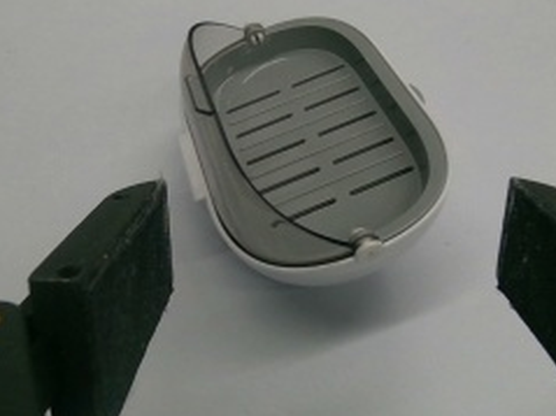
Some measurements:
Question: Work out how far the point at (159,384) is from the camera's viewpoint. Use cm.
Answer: About 17.8 cm

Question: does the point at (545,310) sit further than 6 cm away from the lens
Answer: Yes

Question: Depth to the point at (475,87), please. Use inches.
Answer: About 11.4 in

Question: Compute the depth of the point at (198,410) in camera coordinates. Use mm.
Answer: About 173 mm

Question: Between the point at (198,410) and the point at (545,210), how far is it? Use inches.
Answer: About 5.2 in

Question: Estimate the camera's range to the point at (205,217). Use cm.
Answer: About 22.2 cm

